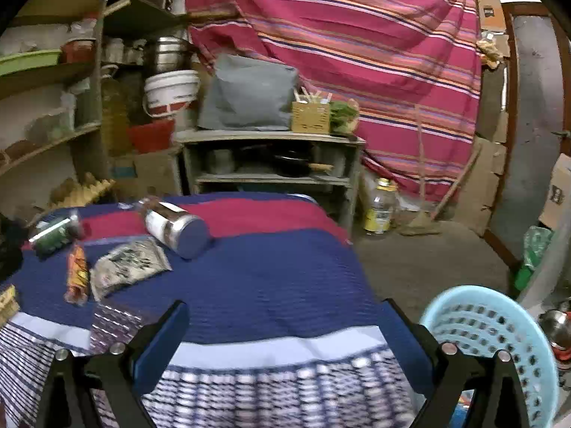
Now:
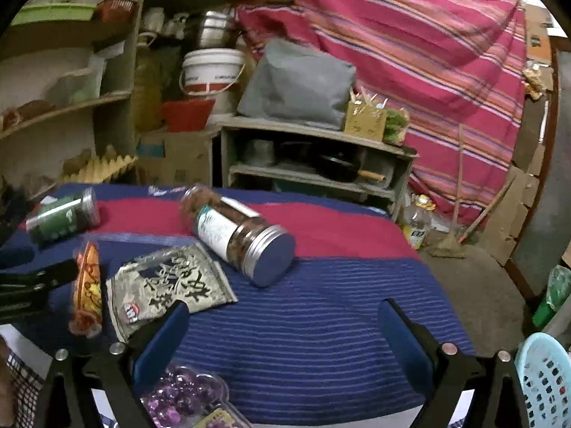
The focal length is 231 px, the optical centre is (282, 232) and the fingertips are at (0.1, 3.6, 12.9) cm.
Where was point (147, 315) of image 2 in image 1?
[114, 282]
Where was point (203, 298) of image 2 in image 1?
[147, 268]
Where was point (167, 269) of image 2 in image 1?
[128, 254]
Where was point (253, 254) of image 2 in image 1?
[174, 236]
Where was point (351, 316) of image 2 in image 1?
[242, 272]
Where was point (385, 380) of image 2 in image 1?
[258, 315]
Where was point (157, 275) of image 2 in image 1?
[121, 259]
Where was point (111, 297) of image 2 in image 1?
[93, 277]
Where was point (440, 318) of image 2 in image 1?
[331, 271]
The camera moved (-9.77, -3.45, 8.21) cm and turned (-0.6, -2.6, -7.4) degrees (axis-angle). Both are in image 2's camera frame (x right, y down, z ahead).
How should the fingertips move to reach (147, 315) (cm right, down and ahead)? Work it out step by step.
Match in image 1: (114, 282)
Lens distortion: too large to triangulate
Estimated depth ≈ 15.4 cm
Right of the camera ≈ -10.9 cm
Down from the camera ≈ 6.6 cm
From the fingertips = (right, down, depth) - fingertips = (-10.9, 6.6, 15.4) - (0.1, 3.6, 12.9) = (-11.0, 3.0, 2.5) cm
Would the fingertips close on that exact spot? no
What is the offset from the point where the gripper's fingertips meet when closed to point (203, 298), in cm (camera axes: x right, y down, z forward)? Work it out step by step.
Match in image 1: (147, 268)
Lens distortion: large, but it has little effect on this depth
Without the rotation = (147, 268) rotated by (0.6, 2.6, 7.4) degrees = (158, 248)
Disparity in y = 248 - 298 = -50 px
Pixels from centre = 248 - 232 = 16 px
Depth = (focal length × move down - pixels from centre × move ahead) / disparity = (231 × (-3.45) - 16 × 8.21) / (-50) = (-796.95 - 131.36) / (-50) = -928.31 / (-50) = 18.6 cm
Right of the camera ≈ -6.9 cm
Down from the camera ≈ 5.7 cm
From the fingertips = (right, down, depth) - fingertips = (-6.9, 5.7, 18.6) - (0.1, 3.6, 12.9) = (-7.0, 2.1, 5.7) cm
Would the fingertips close on that exact spot? no
